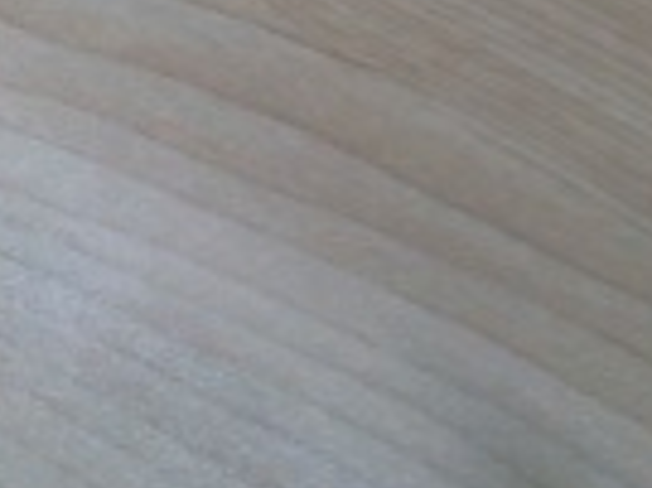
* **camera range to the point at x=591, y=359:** 138 millimeters
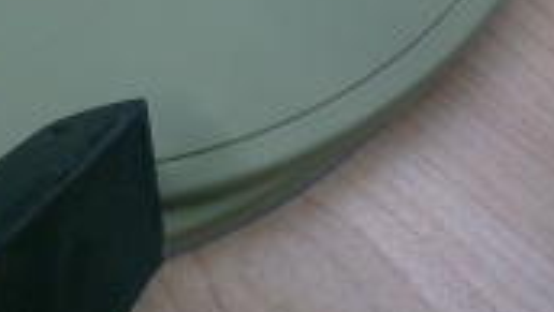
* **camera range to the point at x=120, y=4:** 104 millimeters
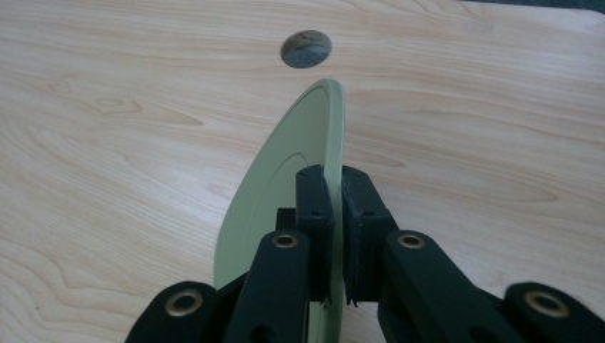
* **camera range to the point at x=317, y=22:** 309 millimeters
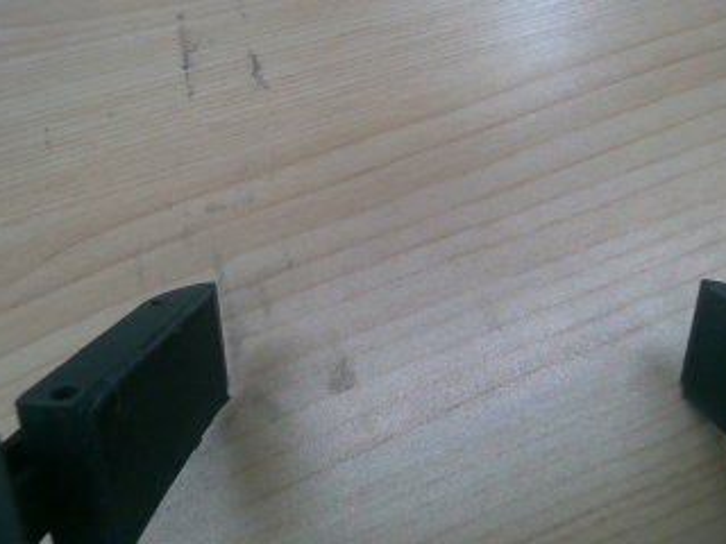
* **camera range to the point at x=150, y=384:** 71 millimeters
